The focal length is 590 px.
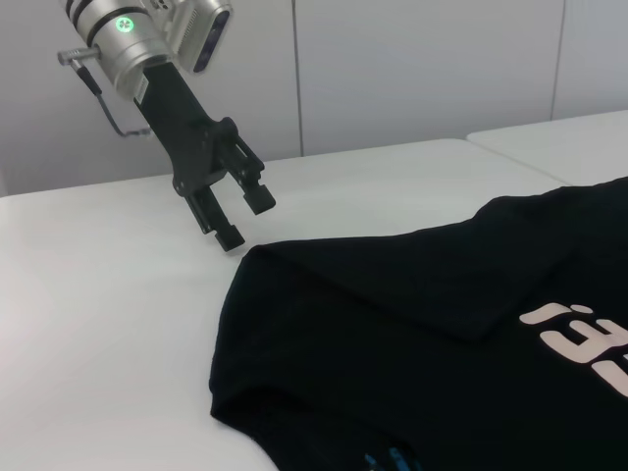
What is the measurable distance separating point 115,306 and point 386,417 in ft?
0.763

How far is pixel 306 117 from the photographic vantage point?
848mm

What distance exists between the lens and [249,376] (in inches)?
13.42

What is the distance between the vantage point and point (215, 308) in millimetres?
438

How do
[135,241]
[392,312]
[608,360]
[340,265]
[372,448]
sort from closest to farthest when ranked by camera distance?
[372,448], [608,360], [392,312], [340,265], [135,241]

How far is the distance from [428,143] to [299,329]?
49.0cm

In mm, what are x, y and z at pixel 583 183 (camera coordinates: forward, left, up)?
(638, -280, 57)

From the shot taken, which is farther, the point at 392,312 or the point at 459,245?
the point at 459,245

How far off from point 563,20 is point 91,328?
0.789m

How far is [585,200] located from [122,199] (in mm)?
478

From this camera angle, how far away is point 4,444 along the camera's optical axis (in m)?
0.316

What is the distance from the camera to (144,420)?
330mm

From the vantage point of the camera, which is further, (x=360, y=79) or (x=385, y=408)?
(x=360, y=79)

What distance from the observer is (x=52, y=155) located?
0.784m

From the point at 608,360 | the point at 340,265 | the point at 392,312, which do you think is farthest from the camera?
the point at 340,265

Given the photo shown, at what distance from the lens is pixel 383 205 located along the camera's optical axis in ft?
1.984

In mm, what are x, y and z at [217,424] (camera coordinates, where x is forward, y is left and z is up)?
(325, 56, -102)

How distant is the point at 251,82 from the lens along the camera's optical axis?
2.668 ft

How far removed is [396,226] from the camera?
556 millimetres

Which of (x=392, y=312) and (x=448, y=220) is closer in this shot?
(x=392, y=312)

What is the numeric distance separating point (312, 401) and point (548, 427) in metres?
0.121

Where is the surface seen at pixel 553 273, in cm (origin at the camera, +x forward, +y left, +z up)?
(45.2, -17.7, -2.7)

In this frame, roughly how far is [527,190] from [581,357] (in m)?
0.301
